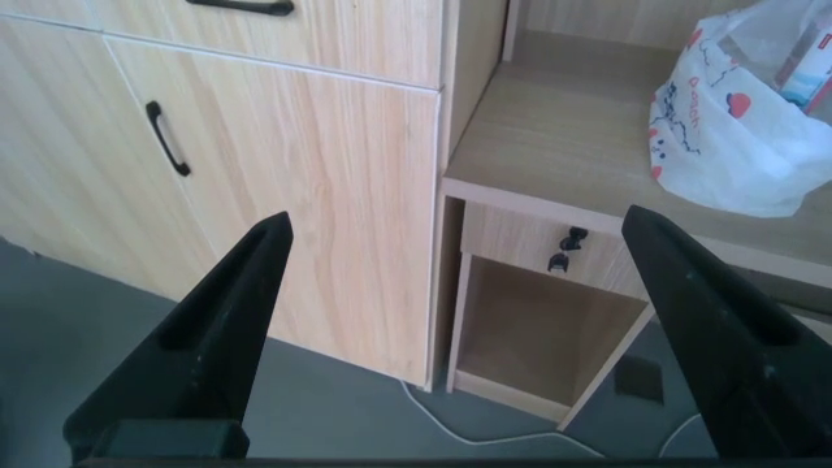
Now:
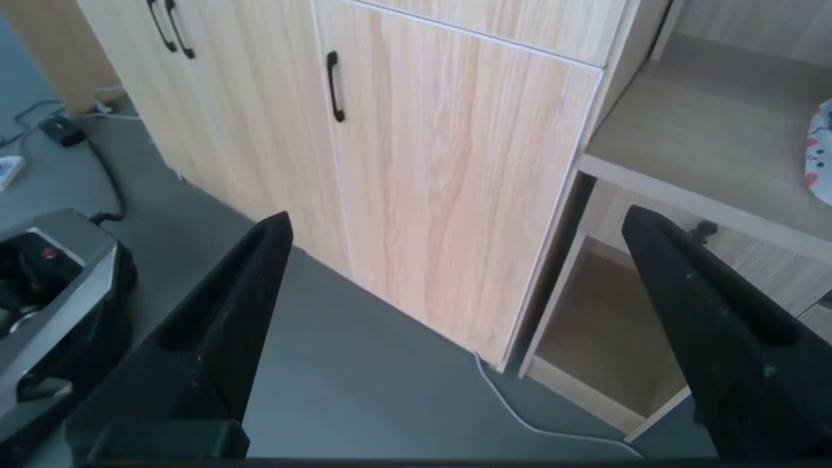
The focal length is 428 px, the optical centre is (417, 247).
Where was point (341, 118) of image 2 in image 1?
[185, 172]
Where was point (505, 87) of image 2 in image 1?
[346, 120]
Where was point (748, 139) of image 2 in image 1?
[601, 134]
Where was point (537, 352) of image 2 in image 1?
[458, 367]
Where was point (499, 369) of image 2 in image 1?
[427, 389]
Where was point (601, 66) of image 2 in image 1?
[436, 89]
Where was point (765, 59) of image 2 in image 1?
[606, 46]
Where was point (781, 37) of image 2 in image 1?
[616, 24]
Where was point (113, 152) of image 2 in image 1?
out of view
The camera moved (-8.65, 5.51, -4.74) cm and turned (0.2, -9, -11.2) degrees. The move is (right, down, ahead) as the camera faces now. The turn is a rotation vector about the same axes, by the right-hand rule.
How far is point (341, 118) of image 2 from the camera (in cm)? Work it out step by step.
Match in image 1: (185, 172)
Lens distortion: small
Corrected for the turn = (185, 172) rotated by (-0.2, 9, 11.2) degrees = (283, 144)
Shift in x = 283 - 341 = -58 px
Pixels from centre = 283 - 417 = -134 px
Depth = (focal length × move right - pixels from centre × move ahead) / shift = (428 × (-8.65) - (-134) × (-4.74)) / (-58) = (-3702.2 - 635.16) / (-58) = -4337.36 / (-58) = 74.8 cm
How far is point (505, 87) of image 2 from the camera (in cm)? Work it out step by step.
Match in image 1: (346, 120)
Lens distortion: small
Corrected for the turn = (346, 120) rotated by (-0.2, 9, 11.2) degrees = (439, 118)
Shift in x = 439 - 505 = -66 px
Pixels from centre = 439 - 417 = 22 px
Depth = (focal length × move right - pixels from centre × move ahead) / shift = (428 × (-8.65) - 22 × (-4.74)) / (-66) = (-3702.2 - (-104.28)) / (-66) = -3597.92 / (-66) = 54.5 cm
